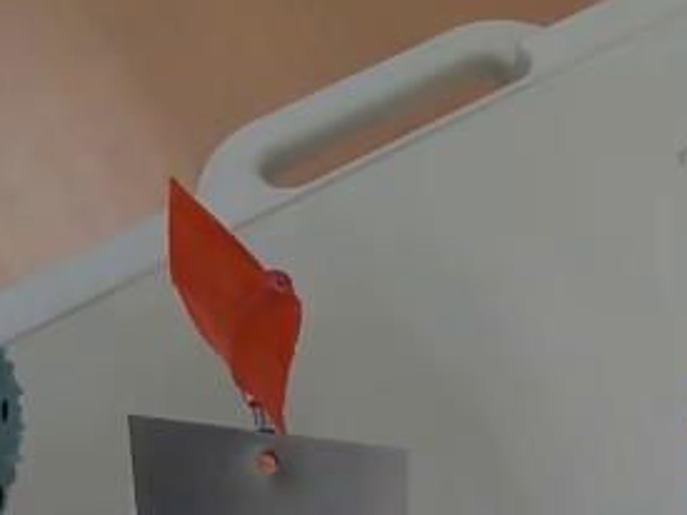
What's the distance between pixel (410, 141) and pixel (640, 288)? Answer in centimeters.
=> The Euclidean distance from pixel (410, 141) to pixel (640, 288) measures 9.2 centimeters.
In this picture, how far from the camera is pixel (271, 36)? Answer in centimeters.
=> The z-distance from the camera to pixel (271, 36) is 69.0 centimeters.
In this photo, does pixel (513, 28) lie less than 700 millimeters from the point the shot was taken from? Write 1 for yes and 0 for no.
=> 1
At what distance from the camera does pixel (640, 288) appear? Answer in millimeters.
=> Seen from the camera, pixel (640, 288) lies at a depth of 297 millimeters.
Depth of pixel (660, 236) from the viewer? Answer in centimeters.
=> Seen from the camera, pixel (660, 236) lies at a depth of 30.6 centimeters.
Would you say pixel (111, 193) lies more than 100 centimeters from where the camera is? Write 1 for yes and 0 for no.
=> 0
